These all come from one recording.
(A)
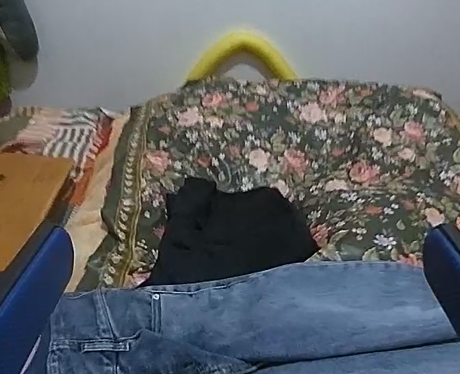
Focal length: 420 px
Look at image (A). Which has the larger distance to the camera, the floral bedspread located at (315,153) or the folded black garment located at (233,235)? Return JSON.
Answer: {"result": "floral bedspread"}
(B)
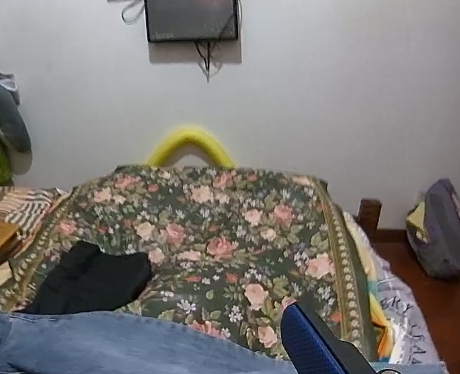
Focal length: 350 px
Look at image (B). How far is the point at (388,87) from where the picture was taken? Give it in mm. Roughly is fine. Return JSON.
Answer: {"result_mm": 1535}
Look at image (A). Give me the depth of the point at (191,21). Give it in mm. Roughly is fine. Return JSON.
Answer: {"result_mm": 1529}
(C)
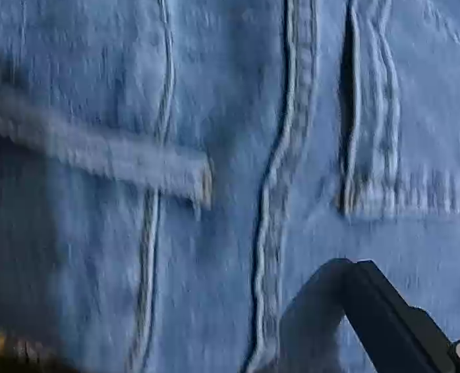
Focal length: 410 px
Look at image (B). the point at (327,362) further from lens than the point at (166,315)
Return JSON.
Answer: {"result": false}
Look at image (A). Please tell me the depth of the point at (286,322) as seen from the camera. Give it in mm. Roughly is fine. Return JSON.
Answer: {"result_mm": 399}
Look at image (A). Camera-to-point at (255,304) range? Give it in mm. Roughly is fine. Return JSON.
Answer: {"result_mm": 440}
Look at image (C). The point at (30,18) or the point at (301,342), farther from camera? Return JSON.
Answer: {"result": "point at (301,342)"}
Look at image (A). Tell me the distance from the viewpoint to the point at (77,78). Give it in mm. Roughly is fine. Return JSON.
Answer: {"result_mm": 1650}
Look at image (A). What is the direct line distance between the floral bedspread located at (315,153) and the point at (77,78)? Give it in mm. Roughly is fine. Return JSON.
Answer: {"result_mm": 1228}
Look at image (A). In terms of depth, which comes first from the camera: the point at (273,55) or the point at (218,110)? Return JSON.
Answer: {"result": "point at (218,110)"}
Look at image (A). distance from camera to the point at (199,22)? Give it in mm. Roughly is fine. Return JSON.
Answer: {"result_mm": 1532}
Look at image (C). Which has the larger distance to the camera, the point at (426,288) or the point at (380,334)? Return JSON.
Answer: {"result": "point at (426,288)"}
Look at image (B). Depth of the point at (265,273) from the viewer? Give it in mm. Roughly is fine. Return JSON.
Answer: {"result_mm": 584}
